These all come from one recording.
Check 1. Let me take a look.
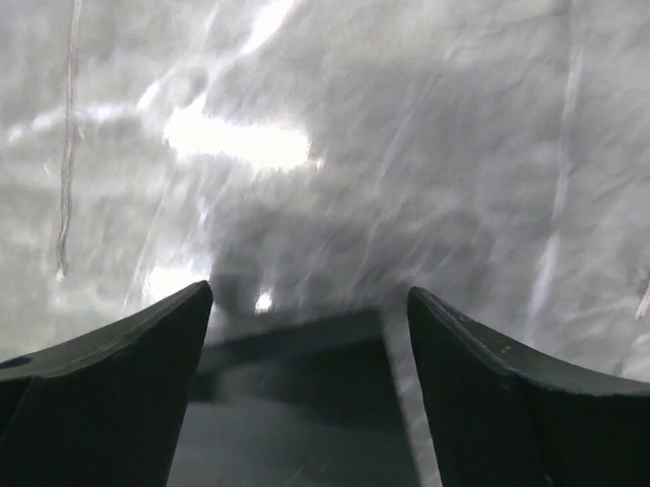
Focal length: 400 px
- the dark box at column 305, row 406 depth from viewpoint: 13.8 centimetres
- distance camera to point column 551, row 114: 13.5 centimetres
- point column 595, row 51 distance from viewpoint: 12.9 centimetres
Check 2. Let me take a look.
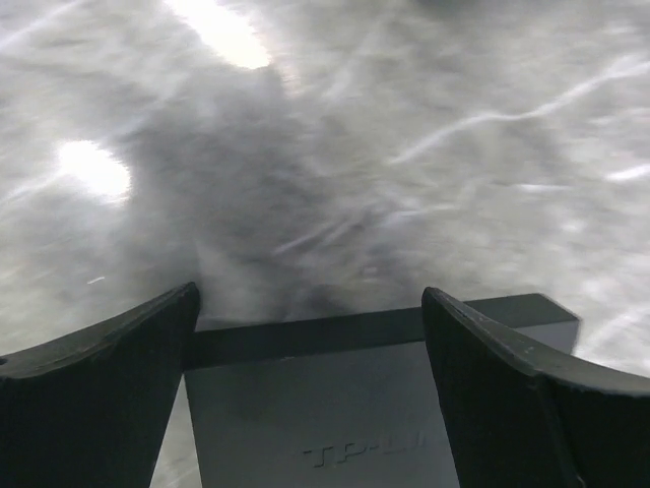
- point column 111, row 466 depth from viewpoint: 9.1 centimetres
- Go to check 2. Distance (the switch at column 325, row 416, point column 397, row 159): 10.3 centimetres
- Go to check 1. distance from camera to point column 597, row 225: 14.3 centimetres
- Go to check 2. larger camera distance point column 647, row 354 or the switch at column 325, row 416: Point column 647, row 354
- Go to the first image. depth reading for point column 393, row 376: 13.4 centimetres
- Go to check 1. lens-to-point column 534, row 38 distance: 12.9 centimetres
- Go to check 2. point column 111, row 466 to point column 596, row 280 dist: 21.0 centimetres
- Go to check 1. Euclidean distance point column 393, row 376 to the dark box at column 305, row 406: 3.3 centimetres
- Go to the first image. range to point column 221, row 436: 14.3 centimetres
